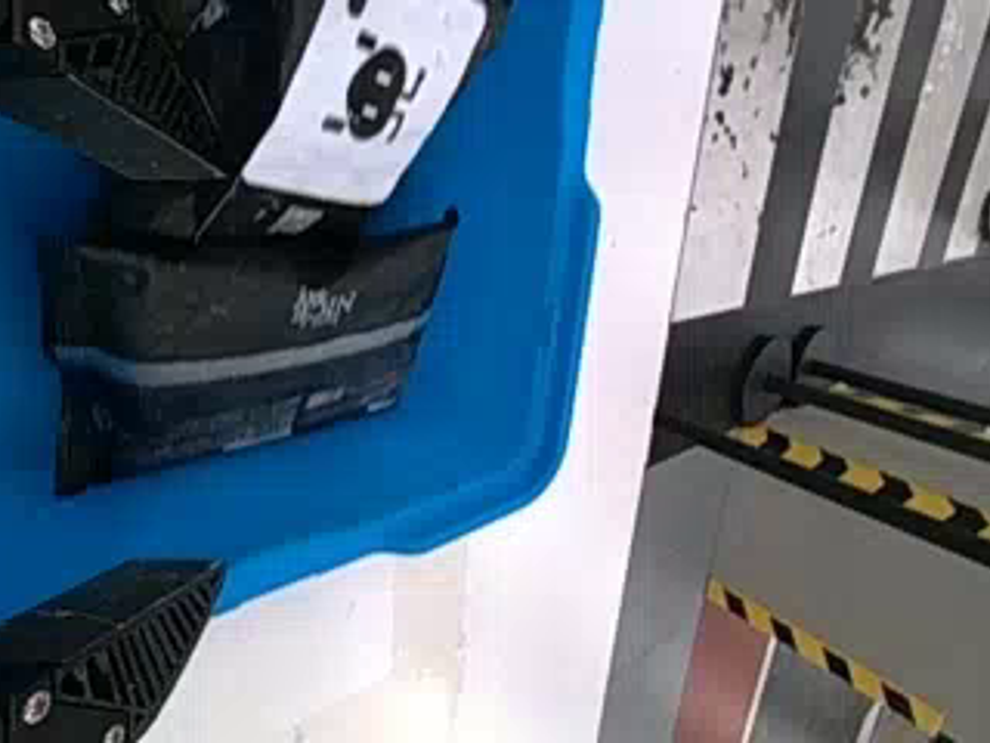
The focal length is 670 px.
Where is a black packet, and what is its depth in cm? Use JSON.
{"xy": [227, 348], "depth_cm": 19.7}
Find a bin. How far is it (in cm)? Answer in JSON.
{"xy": [385, 484], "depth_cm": 24.1}
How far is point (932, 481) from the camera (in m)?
2.041
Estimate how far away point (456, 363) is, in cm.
27.9
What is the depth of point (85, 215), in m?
0.199
